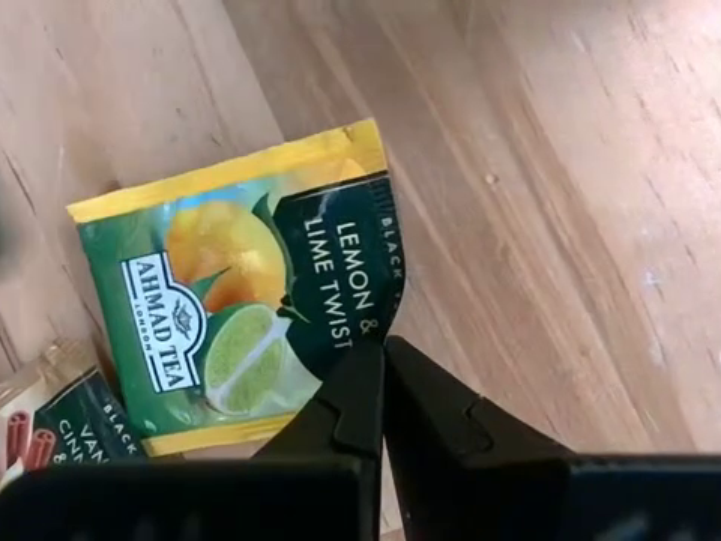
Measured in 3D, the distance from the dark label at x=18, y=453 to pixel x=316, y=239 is 9.2 centimetres.
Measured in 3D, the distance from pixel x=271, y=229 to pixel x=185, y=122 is 3.4 centimetres.
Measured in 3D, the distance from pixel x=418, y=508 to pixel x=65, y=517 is 5.5 centimetres.
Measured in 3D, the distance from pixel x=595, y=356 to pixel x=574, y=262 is 2.0 centimetres.
